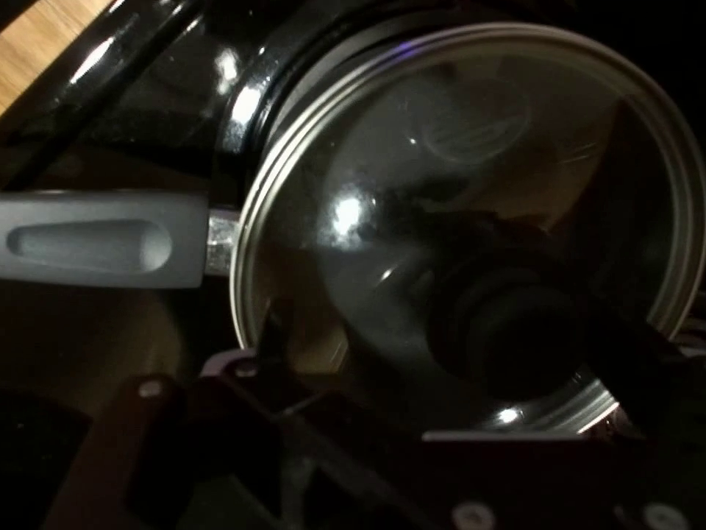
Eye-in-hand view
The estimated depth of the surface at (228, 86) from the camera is 0.262 m.
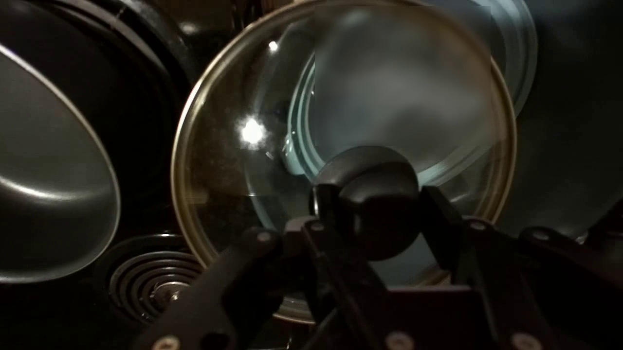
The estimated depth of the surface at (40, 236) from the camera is 0.312 m.
